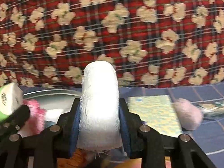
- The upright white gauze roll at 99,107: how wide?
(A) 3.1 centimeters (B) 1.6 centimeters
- (A) 3.1 centimeters
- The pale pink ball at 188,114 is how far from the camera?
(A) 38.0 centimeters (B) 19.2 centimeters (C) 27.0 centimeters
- (B) 19.2 centimeters
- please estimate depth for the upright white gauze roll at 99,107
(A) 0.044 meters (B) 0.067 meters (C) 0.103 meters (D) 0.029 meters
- (C) 0.103 meters
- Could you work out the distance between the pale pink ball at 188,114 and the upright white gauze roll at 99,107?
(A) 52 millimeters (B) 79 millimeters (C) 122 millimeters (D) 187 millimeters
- (D) 187 millimeters
